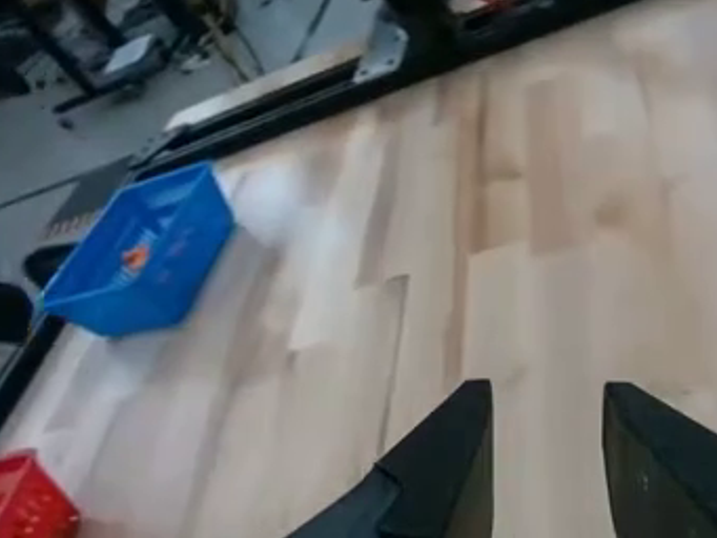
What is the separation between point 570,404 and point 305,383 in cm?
18.1

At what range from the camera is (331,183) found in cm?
61.7

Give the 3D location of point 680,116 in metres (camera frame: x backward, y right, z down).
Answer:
(-0.438, 0.219, -0.105)

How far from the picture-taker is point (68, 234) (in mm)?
3289

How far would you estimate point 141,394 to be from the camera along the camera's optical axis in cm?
53.3

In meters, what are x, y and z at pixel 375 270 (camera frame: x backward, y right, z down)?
(-0.493, 0.014, 0.001)

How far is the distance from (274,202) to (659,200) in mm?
360

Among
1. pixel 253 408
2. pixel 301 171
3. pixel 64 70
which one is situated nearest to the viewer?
pixel 253 408

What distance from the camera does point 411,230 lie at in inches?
19.93

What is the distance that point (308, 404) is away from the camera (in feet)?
1.410

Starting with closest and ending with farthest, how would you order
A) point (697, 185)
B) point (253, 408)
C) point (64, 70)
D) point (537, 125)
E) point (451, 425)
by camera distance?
point (451, 425) < point (697, 185) < point (253, 408) < point (537, 125) < point (64, 70)

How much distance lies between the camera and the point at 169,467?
17.88 inches

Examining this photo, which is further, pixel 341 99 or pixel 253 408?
pixel 341 99

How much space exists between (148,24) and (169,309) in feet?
15.084

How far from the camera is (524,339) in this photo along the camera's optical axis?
1.221 ft

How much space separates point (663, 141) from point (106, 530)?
43.1 cm

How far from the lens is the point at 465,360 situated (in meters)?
0.385

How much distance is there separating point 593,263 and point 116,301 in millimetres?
363

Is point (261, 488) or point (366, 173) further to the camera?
point (366, 173)

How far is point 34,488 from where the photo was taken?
1.416 feet

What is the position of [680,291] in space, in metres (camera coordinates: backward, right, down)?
(-0.338, 0.170, 0.011)

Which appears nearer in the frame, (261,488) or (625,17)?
(261,488)

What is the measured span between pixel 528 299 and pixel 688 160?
0.453 ft
